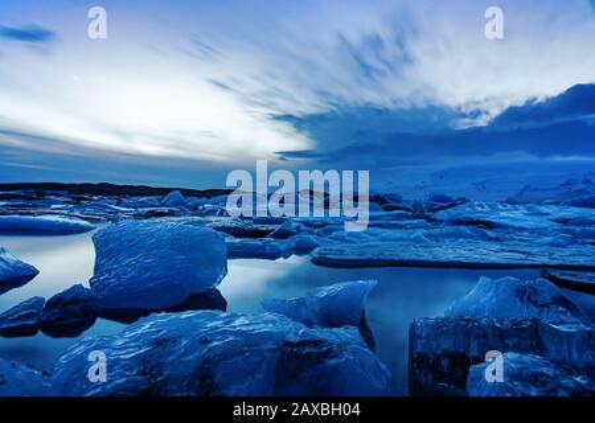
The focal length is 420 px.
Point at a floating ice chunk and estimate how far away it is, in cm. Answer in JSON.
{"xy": [225, 358], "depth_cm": 156.0}
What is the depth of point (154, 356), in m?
1.604
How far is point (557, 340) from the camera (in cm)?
175.5
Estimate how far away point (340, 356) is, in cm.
156.0
